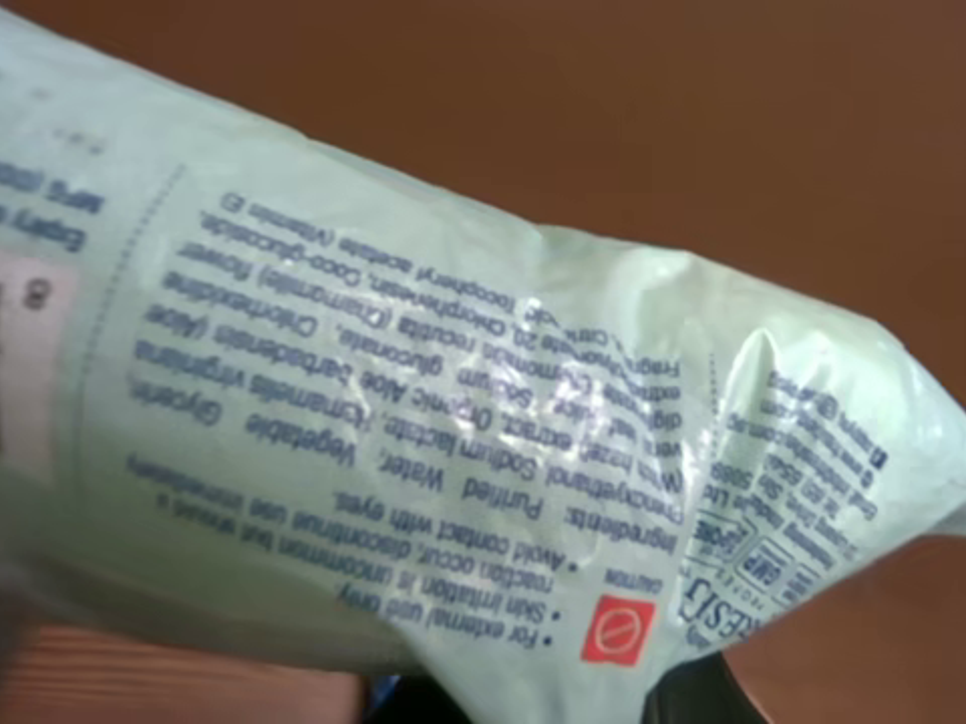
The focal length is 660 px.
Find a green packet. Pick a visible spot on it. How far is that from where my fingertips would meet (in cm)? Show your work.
Where the fingertips would meet: pixel (552, 595), depth ≈ 9.5 cm
Green packet: pixel (351, 425), depth ≈ 6.1 cm
Forward = object depth − fingertip depth = 6.1 − 9.5 = -3.4 cm
Right of the fingertips ≈ -1.8 cm
Down from the fingertips ≈ -2.8 cm
Straight-line distance = √(forward² + right² + down²) = √((-3.4)² + (-1.8)² + (-2.8)²) = 4.8 cm
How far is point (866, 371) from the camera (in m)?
0.078
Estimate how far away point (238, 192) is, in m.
0.063
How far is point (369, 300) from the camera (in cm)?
6.3
